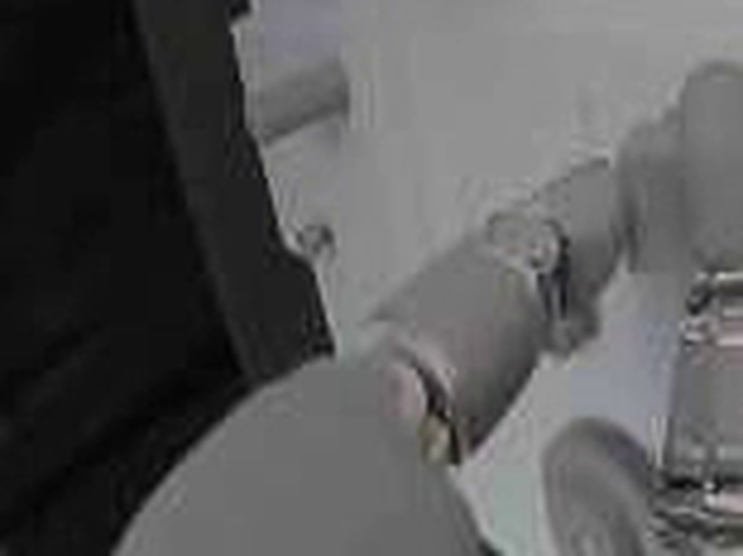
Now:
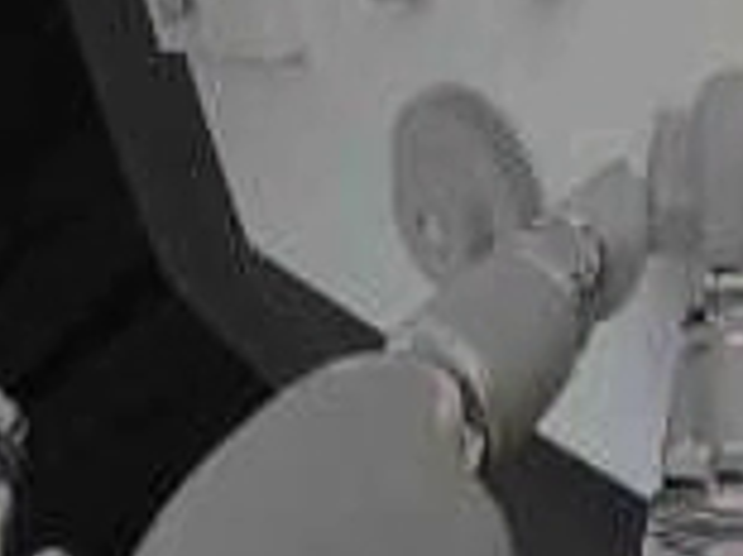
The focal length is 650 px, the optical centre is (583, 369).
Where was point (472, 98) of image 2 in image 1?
[636, 457]
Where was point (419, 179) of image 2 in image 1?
[578, 508]
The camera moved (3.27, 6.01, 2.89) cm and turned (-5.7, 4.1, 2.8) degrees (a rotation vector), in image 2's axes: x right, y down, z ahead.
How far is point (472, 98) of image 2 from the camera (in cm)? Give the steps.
In image 1: (636, 457)
Lens distortion: too large to triangulate
Depth: about 16.9 cm
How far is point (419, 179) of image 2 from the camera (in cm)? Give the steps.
In image 1: (578, 508)
Lens distortion: too large to triangulate
Depth: about 18.3 cm
